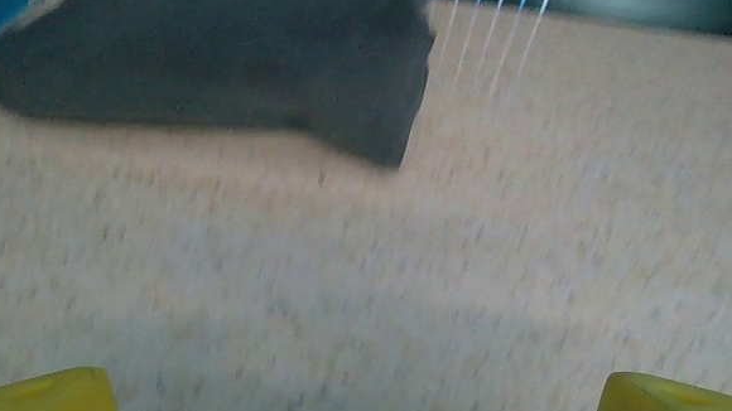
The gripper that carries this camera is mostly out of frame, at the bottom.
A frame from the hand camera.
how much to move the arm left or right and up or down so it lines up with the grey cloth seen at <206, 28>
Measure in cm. left 8.0, up 4.4
